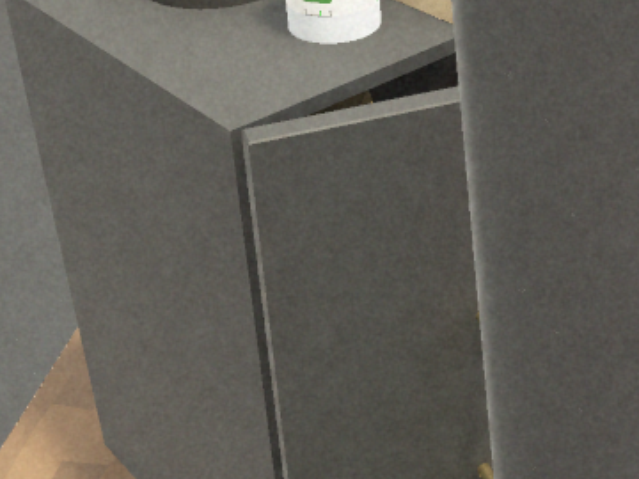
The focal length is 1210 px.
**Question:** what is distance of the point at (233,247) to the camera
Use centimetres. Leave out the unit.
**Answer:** 59.4

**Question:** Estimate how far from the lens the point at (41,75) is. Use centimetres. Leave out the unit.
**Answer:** 71.9

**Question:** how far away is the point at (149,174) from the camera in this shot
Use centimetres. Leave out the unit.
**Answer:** 64.4

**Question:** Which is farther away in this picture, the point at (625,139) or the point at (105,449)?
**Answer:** point at (105,449)

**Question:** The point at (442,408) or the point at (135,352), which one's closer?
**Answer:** point at (442,408)

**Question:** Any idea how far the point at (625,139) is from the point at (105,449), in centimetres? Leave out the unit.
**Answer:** 66.4

